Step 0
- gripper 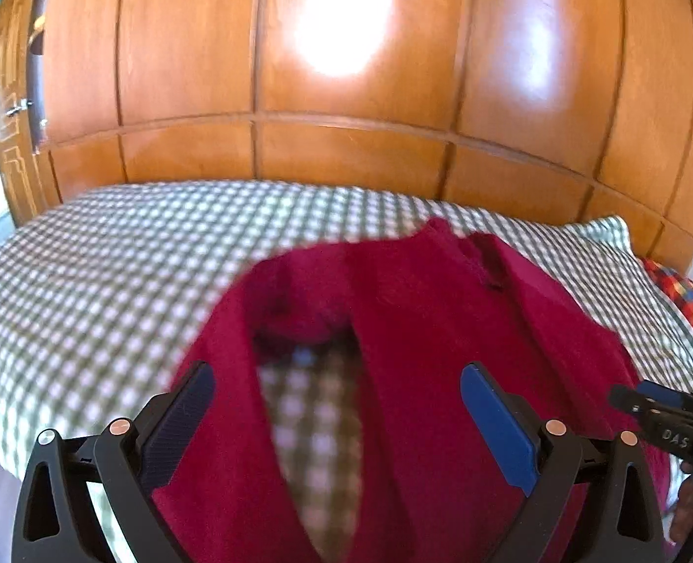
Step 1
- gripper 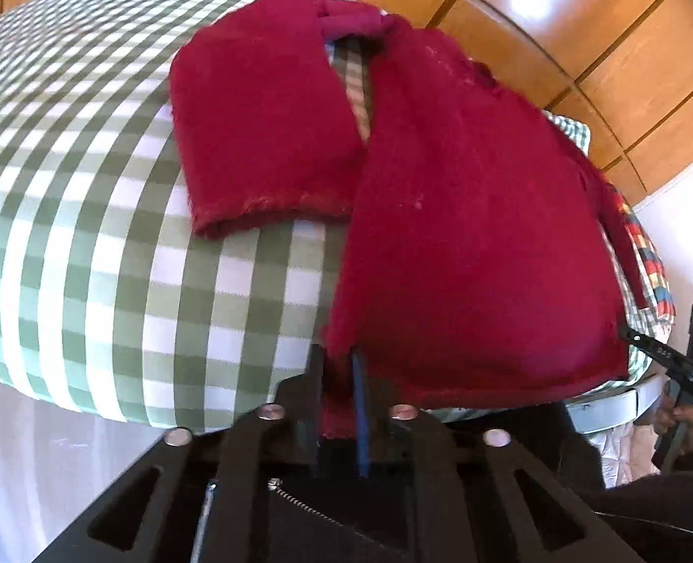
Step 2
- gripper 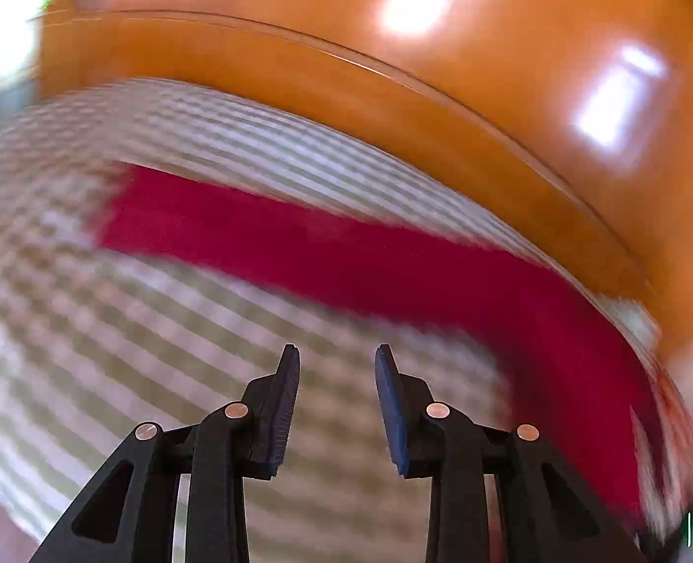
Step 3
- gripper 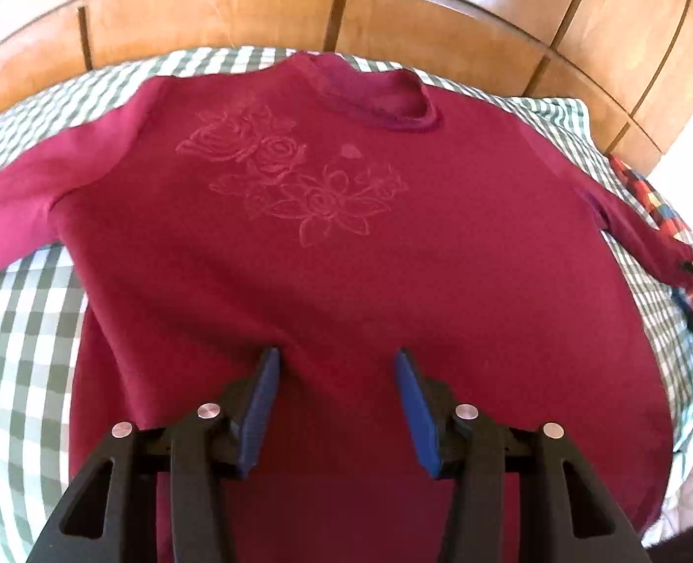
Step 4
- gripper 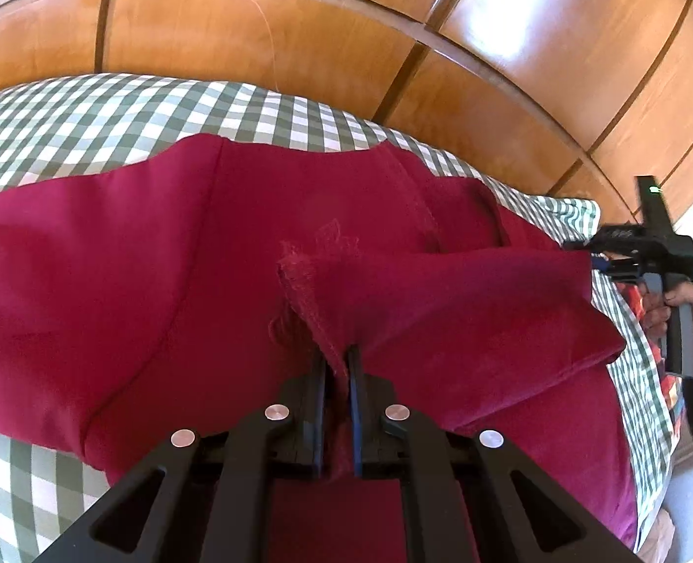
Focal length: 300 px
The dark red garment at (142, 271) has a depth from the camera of 4.5 inches.
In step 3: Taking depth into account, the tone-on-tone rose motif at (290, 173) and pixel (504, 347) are 6.1 inches apart.
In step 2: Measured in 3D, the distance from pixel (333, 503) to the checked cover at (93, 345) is 6.7 inches.
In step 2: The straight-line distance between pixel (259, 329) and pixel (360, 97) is 16.6 inches.
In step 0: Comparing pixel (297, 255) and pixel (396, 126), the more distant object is pixel (396, 126).
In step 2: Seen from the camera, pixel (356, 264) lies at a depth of 10.6 inches.
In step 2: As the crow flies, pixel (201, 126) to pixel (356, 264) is 10.2 inches.
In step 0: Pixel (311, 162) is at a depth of 23.1 inches.
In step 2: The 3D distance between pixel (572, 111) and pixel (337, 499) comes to 24.4 inches.
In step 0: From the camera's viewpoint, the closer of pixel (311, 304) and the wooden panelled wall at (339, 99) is pixel (311, 304).
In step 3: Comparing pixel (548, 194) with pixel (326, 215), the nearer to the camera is pixel (326, 215).
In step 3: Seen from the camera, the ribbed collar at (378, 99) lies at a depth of 9.1 inches.
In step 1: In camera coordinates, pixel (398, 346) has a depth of 4.9 inches.
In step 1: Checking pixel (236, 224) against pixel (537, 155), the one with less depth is pixel (236, 224).
